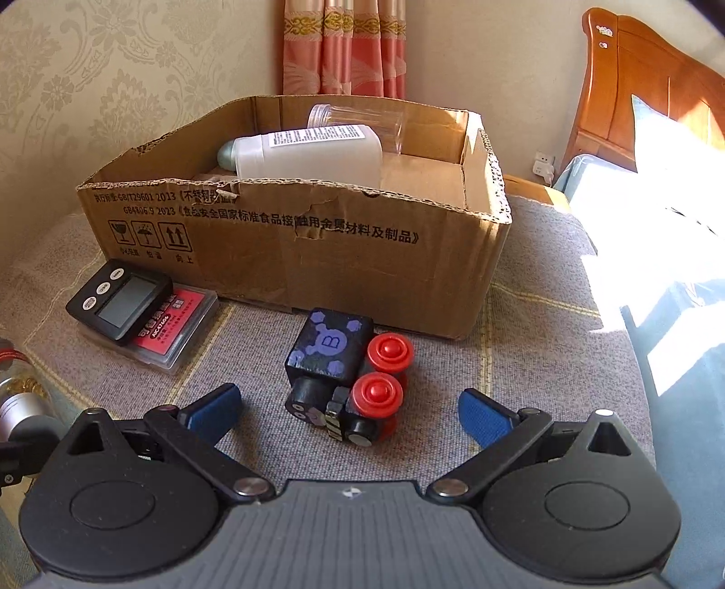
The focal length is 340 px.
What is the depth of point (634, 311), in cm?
52.8
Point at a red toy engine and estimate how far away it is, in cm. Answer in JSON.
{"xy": [345, 373], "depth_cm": 13.2}
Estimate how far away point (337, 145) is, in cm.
17.4
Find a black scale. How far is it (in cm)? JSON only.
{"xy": [122, 295], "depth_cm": 17.1}
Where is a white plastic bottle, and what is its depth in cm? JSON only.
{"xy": [345, 154], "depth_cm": 17.6}
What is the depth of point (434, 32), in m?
0.905
